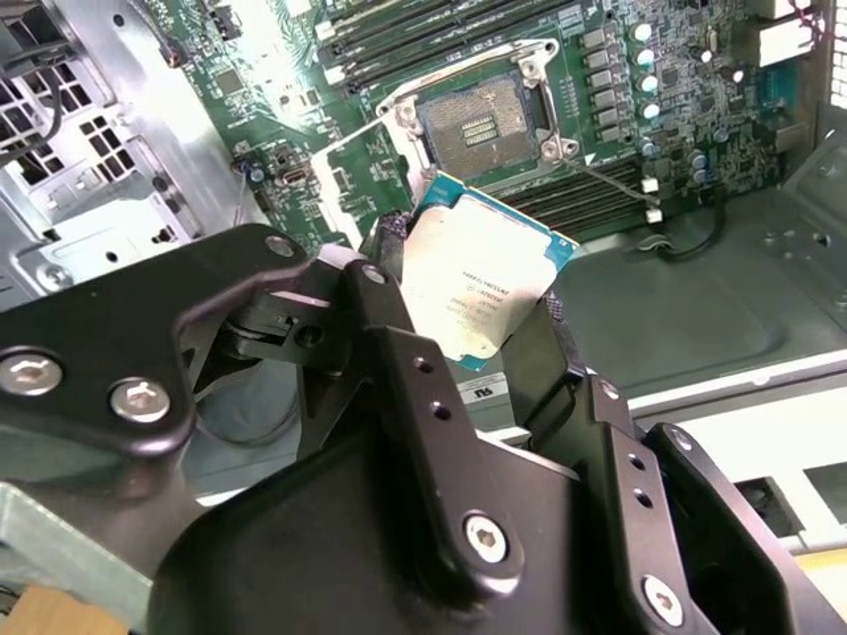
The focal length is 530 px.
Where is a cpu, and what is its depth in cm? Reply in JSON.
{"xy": [479, 286], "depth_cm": 14.7}
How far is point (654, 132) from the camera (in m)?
0.295
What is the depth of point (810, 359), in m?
0.201
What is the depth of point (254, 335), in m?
0.107
